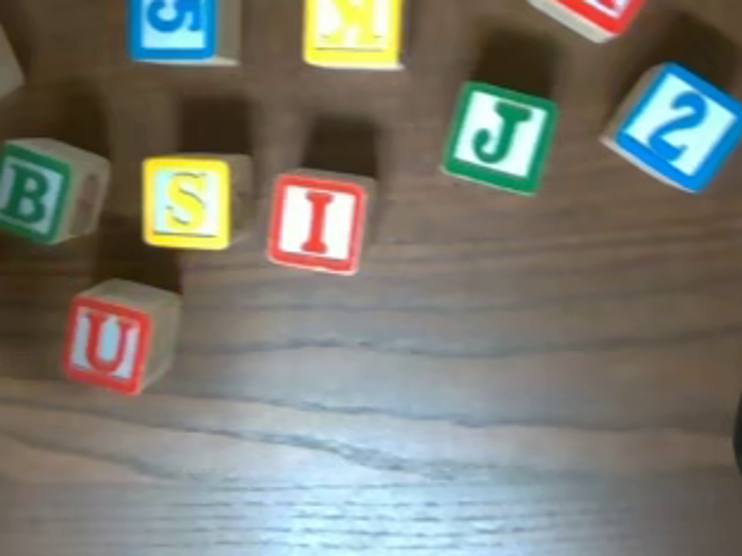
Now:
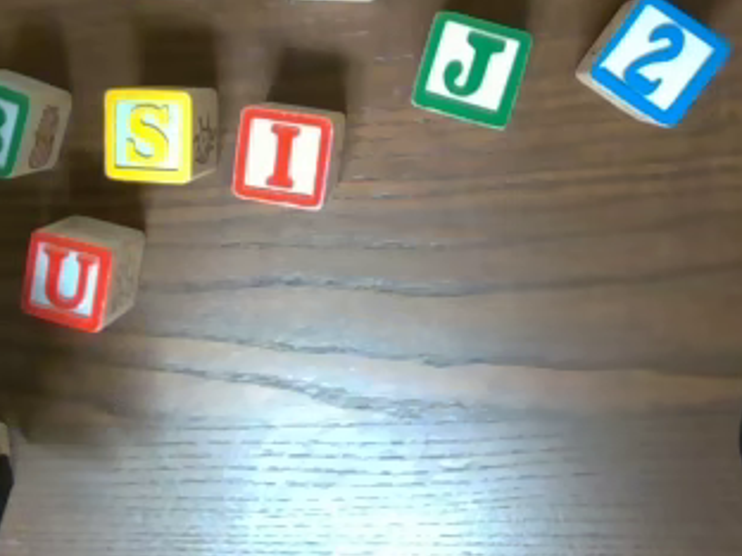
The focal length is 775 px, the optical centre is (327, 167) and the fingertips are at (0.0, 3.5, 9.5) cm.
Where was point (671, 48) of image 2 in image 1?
[694, 116]
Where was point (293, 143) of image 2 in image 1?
[327, 210]
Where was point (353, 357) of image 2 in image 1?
[386, 418]
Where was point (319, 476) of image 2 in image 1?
[354, 538]
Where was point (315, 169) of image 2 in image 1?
[348, 235]
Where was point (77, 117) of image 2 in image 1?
[116, 183]
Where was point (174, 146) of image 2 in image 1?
[212, 213]
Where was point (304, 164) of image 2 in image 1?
[338, 230]
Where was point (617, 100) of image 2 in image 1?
[642, 165]
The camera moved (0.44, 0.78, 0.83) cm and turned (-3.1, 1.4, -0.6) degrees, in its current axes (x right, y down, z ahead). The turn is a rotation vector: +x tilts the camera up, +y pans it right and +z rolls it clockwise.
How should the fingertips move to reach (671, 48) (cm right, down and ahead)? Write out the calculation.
Same point in image 1: (694, 116)
Lens distortion: small
With the camera's turn undone = (694, 116) rotated by (3.1, -1.4, 0.6) degrees = (674, 78)
Disparity in y = 78 - 48 = 30 px
Pixels from centre = 78 - 167 = -89 px
Depth = (focal length * move down - pixels from centre * move ahead) / disparity = (775 * 0.78 - (-89) * 0.83) / 30 = (604.5 - (-73.87)) / 30 = 678.37 / 30 = 22.6 cm
Right of the camera = (x - centre x) * depth / focal length = (671 - 327) * 22.6 / 775 = 10.0 cm
Down from the camera = (y - centre y) * depth / focal length = (48 - 167) * 22.6 / 775 = -3.5 cm
From the fingertips = (right, down, depth) - fingertips = (10.0, -3.5, 22.6) - (0.0, 3.5, 9.5) = (10.0, -7.0, 13.1) cm
Would the fingertips close on that exact spot? no
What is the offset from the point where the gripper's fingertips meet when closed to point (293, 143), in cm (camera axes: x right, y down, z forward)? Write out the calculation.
Same point in image 1: (327, 210)
Lens distortion: small
With the camera's turn undone = (327, 210) rotated by (3.1, -1.4, 0.6) degrees = (308, 168)
Disparity in y = 168 - 143 = 25 px
Pixels from centre = 168 - 167 = 1 px
Depth = (focal length * move down - pixels from centre * move ahead) / disparity = (775 * 0.78 - 1 * 0.83) / 25 = (604.5 - 0.83) / 25 = 603.67 / 25 = 24.1 cm
Right of the camera = (x - centre x) * depth / focal length = (293 - 327) * 24.1 / 775 = -1.1 cm
Down from the camera = (y - centre y) * depth / focal length = (143 - 167) * 24.1 / 775 = -0.7 cm
From the fingertips = (right, down, depth) - fingertips = (-1.1, -0.7, 24.1) - (0.0, 3.5, 9.5) = (-1.1, -4.2, 14.6) cm
Would the fingertips close on that exact spot? no
